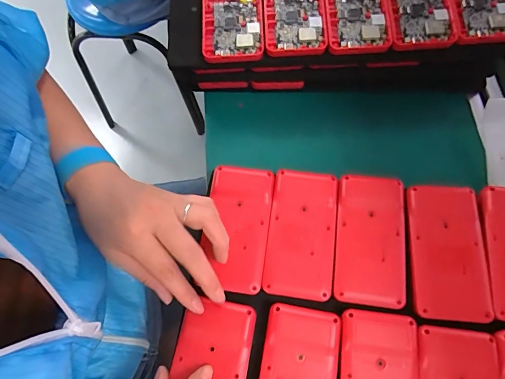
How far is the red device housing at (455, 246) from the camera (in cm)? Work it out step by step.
Edges: (439, 186), (455, 321)
Physical span ≈ 12.2 cm
Apparent span = √((455 - 439)² + (321 - 186)²) = 136 px
Focal length ≈ 360 px
Distance from the camera = focal length × physical span / apparent span = 360 × 12.2 / 136 = 32.3 cm
